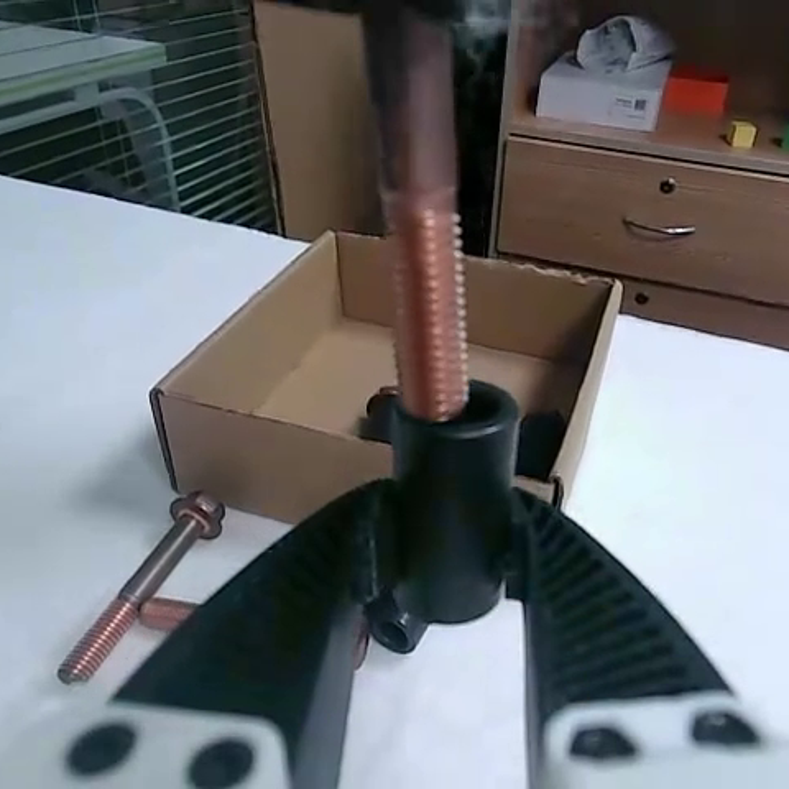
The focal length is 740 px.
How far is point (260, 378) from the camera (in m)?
0.332
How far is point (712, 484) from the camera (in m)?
0.318
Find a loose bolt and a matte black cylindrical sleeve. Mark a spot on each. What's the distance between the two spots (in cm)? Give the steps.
Loose bolt: pixel (138, 594), depth ≈ 24.0 cm
Matte black cylindrical sleeve: pixel (456, 477), depth ≈ 11.0 cm
Offset across the image ≈ 11.8 cm
Depth offset = 24.0 - 11.0 = 13.0 cm
Total distance = √(offset across the image² + depth offset²) = √(11.8² + 13.0²) = 17.6 cm
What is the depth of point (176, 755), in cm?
7.1
